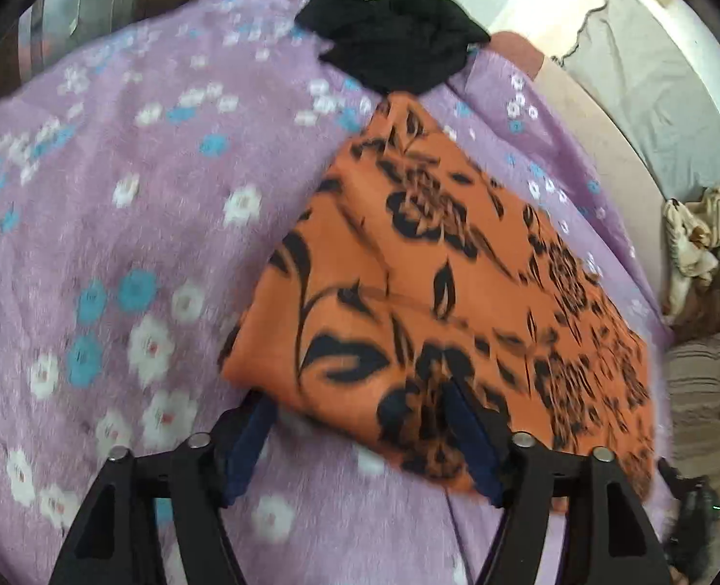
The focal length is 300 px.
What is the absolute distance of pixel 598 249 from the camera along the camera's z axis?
38.6cm

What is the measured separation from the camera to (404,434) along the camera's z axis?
4.09 inches

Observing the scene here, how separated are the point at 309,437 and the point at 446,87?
478 mm

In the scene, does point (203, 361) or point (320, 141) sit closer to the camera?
point (203, 361)

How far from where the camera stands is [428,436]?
0.108m

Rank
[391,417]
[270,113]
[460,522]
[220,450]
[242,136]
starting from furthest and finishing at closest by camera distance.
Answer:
[270,113]
[242,136]
[460,522]
[391,417]
[220,450]

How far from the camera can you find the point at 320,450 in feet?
0.379

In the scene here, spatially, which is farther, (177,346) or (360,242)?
(360,242)

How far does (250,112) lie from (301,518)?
265 mm

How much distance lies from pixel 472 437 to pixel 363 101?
308 mm

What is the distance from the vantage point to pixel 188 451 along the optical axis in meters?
0.064

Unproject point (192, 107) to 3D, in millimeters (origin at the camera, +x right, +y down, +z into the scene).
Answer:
(-131, -148, 175)

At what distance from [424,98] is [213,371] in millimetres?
392

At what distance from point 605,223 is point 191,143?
1.988ft

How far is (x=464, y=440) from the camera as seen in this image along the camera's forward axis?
9.1 centimetres

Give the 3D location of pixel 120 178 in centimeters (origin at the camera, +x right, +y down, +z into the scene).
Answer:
(-14.3, -7.0, 12.6)

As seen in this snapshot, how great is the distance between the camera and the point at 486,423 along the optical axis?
83mm

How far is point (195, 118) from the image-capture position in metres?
0.171

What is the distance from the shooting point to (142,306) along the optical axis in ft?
0.353

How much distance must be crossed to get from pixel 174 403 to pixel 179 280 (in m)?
0.056

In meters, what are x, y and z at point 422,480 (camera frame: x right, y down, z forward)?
(0.032, 0.095, 0.127)

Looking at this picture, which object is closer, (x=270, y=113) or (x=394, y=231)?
(x=394, y=231)

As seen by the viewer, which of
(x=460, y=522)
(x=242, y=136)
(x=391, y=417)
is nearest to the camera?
(x=391, y=417)
